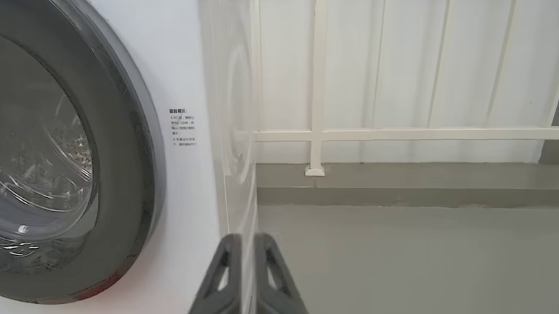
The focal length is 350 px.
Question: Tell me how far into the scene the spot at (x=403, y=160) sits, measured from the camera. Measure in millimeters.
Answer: Approx. 1592 mm.

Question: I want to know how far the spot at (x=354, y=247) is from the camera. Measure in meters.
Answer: Approx. 1.087 m.

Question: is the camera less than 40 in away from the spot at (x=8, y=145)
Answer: Yes.

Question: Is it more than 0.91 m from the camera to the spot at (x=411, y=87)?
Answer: Yes.

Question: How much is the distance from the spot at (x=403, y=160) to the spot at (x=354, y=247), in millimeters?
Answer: Approx. 639 mm.

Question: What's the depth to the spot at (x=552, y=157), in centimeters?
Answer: Approx. 151.2 cm.

